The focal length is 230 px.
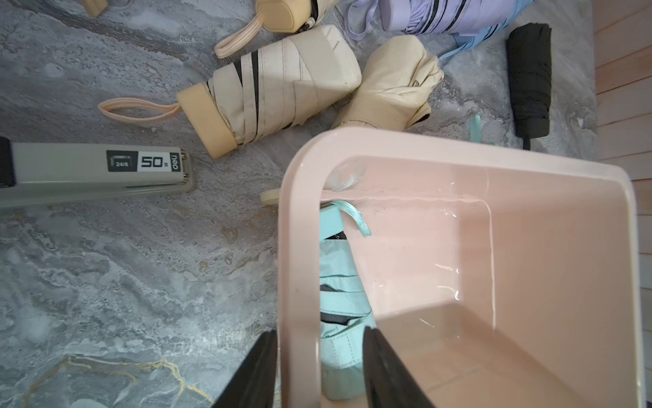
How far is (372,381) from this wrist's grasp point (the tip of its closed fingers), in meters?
0.03

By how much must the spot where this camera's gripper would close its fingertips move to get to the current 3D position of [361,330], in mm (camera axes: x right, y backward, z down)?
(35, -99, 46)

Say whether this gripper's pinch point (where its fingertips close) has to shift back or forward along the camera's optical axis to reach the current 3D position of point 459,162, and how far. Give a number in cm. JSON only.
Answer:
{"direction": "forward", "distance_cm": 2.1}

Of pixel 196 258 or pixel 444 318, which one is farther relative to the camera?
pixel 444 318

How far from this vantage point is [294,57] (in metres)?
0.19

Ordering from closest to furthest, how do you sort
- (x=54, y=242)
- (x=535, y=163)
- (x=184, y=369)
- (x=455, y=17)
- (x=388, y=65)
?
(x=535, y=163) < (x=54, y=242) < (x=184, y=369) < (x=388, y=65) < (x=455, y=17)

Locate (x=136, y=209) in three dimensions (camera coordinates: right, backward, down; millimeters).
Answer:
(-146, -182, 0)

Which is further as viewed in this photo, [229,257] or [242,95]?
[229,257]

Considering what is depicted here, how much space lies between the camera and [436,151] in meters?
0.11

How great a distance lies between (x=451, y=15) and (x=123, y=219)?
374 millimetres

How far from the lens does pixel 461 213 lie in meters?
0.29

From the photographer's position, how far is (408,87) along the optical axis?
8.36 inches

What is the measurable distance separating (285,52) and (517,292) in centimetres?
31.6

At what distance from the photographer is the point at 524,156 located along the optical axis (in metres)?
0.13

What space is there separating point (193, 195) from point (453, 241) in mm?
297

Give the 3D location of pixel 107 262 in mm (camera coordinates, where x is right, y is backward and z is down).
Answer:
(-163, -175, 39)

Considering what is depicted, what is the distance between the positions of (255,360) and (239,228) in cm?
14.8

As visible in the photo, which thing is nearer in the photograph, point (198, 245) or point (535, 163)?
point (535, 163)

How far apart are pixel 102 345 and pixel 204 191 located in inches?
5.14

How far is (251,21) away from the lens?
0.21 m

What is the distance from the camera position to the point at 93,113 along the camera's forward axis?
174mm

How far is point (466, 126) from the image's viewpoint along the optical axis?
12.63 inches

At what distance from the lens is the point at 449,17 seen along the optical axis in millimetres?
255

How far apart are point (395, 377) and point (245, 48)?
0.843 ft

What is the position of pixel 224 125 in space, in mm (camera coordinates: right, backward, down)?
(-76, -181, -62)

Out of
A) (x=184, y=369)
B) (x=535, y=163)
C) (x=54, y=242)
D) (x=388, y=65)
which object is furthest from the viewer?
(x=388, y=65)

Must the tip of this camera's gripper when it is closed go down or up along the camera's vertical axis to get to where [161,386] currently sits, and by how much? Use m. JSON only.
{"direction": "down", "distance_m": 0.084}
